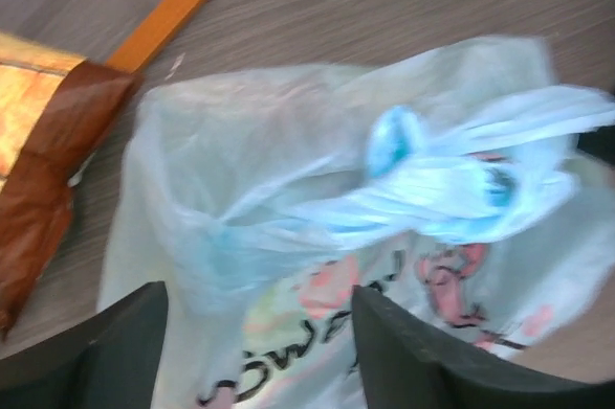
left/right shift for the knot located at x=440, y=189 = Right: 2.9 inches
